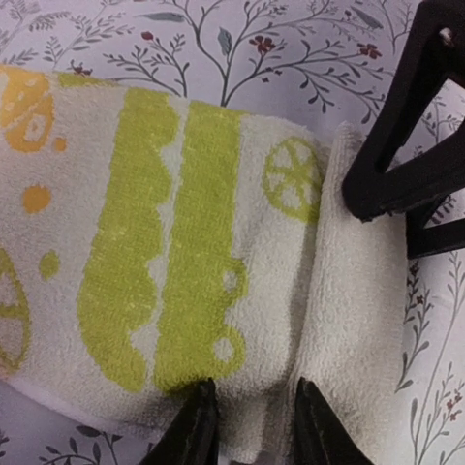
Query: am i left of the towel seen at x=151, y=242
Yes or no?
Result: No
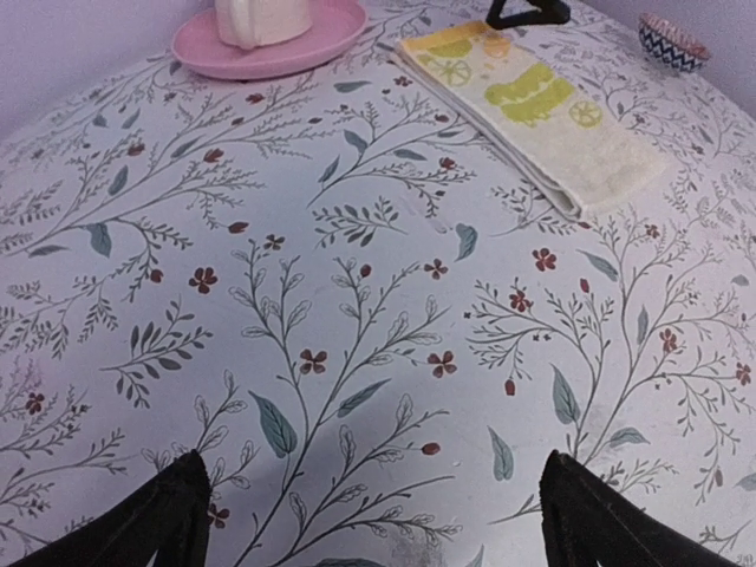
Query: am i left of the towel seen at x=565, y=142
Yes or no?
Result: Yes
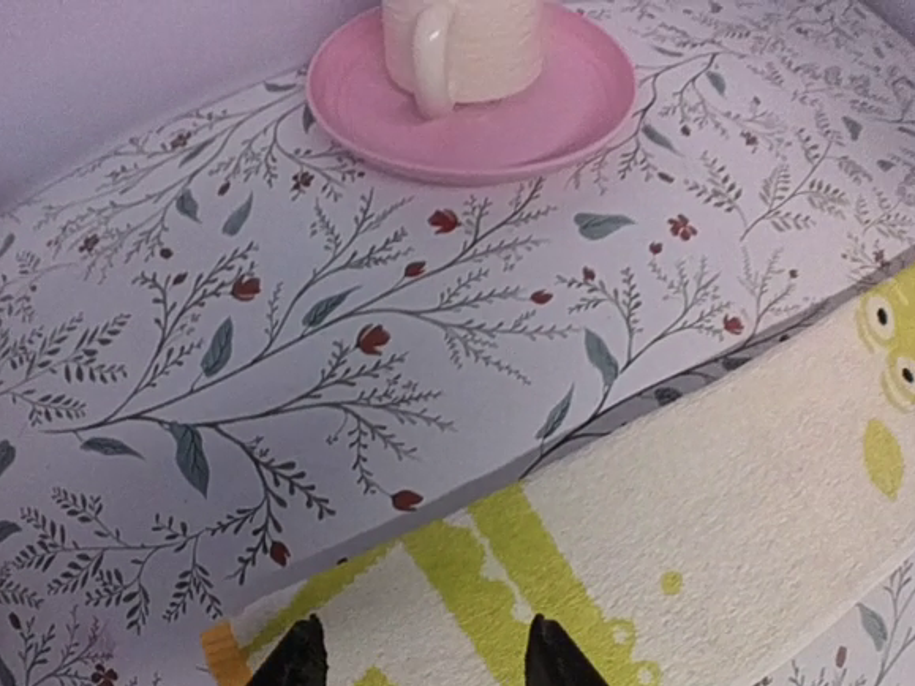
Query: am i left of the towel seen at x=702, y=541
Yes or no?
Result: Yes
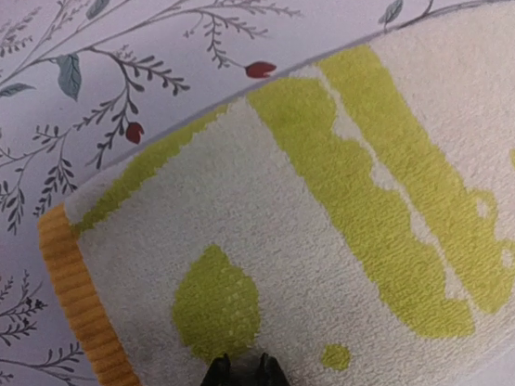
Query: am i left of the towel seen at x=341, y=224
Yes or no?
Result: Yes
